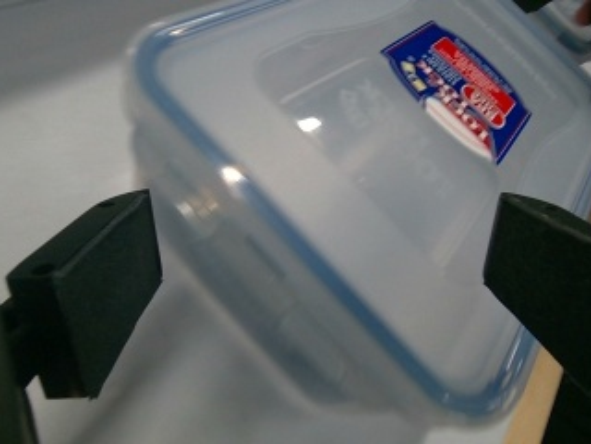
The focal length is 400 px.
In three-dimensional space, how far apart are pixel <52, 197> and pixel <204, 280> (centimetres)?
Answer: 5.9 cm
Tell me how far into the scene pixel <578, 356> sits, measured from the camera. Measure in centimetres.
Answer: 7.4 cm
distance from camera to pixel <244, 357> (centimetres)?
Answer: 13.8 cm
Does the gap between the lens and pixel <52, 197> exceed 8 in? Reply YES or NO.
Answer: NO
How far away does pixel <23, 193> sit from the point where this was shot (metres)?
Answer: 0.134 m
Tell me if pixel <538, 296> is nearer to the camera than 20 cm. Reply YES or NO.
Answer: YES
